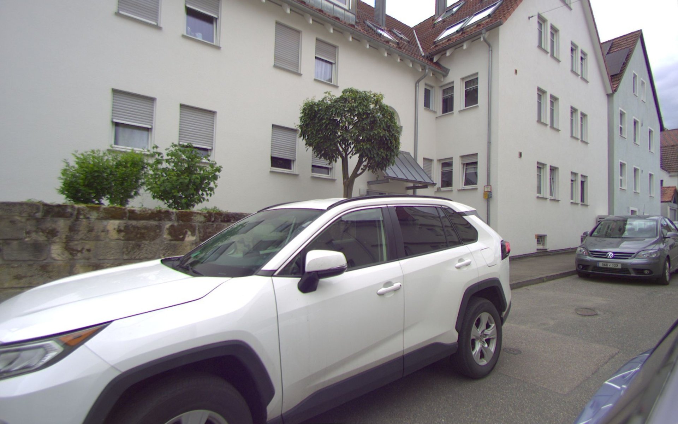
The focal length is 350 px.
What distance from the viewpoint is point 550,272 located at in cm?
865

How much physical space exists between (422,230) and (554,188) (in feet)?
43.2

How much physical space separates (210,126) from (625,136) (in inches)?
839

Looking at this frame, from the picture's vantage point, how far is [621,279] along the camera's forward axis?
8.30 metres

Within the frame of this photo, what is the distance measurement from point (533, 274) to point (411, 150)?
19.1 feet

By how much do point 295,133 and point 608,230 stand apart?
30.5 feet

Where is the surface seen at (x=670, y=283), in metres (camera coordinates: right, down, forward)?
(7.38, 1.59, 7.70)

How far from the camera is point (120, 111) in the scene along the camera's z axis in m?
7.39

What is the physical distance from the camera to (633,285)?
747cm

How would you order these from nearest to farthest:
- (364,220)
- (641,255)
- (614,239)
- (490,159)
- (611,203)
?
1. (364,220)
2. (641,255)
3. (614,239)
4. (490,159)
5. (611,203)

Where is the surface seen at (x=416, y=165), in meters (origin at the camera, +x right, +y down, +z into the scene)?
(2.81, -1.40, 11.97)

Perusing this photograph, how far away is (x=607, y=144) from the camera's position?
56.7ft

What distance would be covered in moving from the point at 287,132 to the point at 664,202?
2639 centimetres

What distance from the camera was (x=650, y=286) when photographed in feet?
24.1

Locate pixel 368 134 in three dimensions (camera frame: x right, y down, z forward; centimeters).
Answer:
(76, -158, 790)

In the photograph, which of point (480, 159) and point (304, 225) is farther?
point (480, 159)

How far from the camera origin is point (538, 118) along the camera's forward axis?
13.0 metres

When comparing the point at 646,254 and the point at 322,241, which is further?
the point at 646,254

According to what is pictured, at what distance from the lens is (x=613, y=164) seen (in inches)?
713

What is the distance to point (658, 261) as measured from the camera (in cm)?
760

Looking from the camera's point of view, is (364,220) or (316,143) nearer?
(364,220)

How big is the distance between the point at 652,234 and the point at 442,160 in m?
6.58

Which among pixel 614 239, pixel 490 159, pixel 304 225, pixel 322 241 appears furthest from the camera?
pixel 490 159
